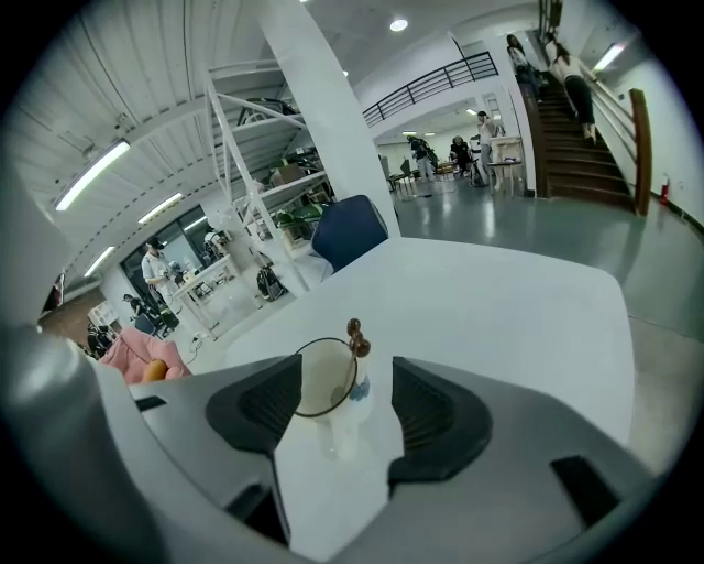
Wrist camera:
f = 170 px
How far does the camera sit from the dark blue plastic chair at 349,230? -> Maybe 0.884 m.
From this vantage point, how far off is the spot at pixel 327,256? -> Approximately 1.025 m.
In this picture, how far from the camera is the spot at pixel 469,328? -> About 0.207 m.
